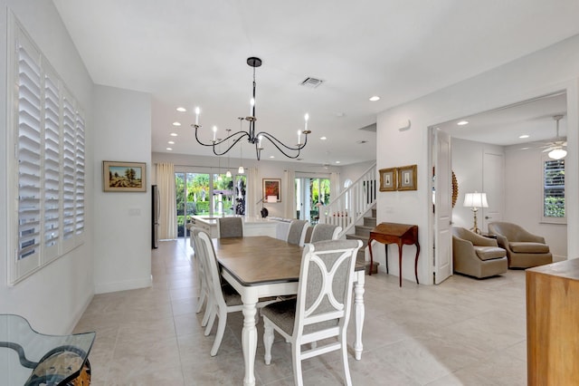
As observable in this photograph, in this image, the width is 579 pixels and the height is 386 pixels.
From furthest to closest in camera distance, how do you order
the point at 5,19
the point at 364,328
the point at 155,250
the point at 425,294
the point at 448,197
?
the point at 155,250 → the point at 448,197 → the point at 425,294 → the point at 364,328 → the point at 5,19

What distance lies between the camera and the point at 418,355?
2.19 m

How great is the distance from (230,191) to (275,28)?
759 cm

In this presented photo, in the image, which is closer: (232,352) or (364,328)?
(232,352)

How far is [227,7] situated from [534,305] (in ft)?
9.11

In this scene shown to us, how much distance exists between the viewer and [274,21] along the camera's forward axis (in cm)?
230

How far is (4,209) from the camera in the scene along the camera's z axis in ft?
4.63

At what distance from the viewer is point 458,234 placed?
4.97 metres

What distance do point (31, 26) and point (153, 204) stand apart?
5.90 m

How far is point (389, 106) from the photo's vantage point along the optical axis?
4449 millimetres

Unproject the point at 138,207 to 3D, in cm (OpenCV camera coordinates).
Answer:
(-208, 19, 382)

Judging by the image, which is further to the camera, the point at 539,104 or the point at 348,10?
the point at 539,104

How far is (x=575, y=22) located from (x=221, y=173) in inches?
337

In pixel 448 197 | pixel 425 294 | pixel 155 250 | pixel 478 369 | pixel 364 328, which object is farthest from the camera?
pixel 155 250

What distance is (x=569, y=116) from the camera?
256 cm

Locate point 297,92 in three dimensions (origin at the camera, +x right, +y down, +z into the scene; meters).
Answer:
(0.11, -1.39, 3.86)

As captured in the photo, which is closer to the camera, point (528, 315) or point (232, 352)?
point (528, 315)

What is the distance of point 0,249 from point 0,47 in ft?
3.30

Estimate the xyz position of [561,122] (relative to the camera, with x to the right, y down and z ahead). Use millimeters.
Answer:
(4679, -1207, 4758)

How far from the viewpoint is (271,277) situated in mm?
1831

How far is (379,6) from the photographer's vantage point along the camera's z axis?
7.02ft

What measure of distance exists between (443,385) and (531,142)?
21.7 feet

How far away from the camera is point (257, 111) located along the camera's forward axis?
470cm
